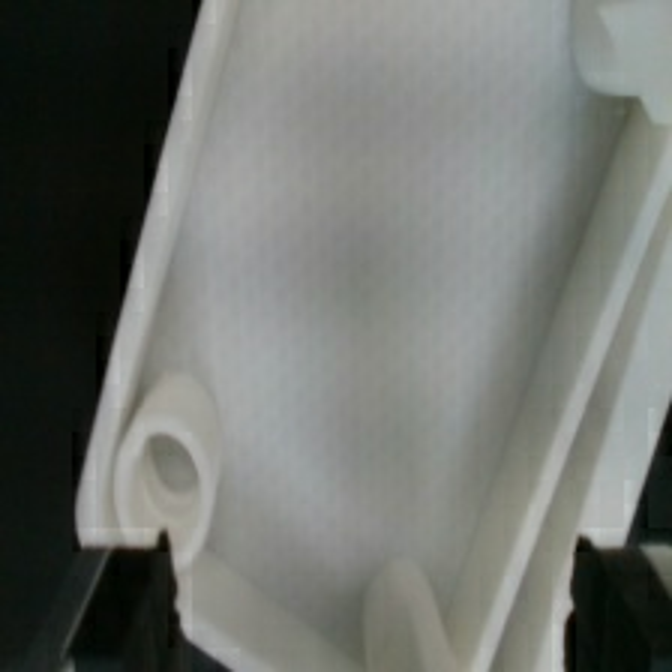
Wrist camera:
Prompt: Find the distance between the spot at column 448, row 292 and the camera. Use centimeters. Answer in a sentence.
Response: Seen from the camera, the spot at column 448, row 292 lies at a depth of 19.1 cm.

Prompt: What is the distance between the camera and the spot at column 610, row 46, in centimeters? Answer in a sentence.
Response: Measured from the camera, the spot at column 610, row 46 is 16.1 cm away.

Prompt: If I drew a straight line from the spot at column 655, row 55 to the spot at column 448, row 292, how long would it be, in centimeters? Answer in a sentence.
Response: The actual distance between the spot at column 655, row 55 and the spot at column 448, row 292 is close to 8.0 cm.

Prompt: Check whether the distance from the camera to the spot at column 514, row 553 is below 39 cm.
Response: yep

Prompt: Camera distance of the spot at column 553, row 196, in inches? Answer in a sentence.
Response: Looking through the camera, the spot at column 553, row 196 is about 7.4 in away.

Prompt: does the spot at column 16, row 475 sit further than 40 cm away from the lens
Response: nope

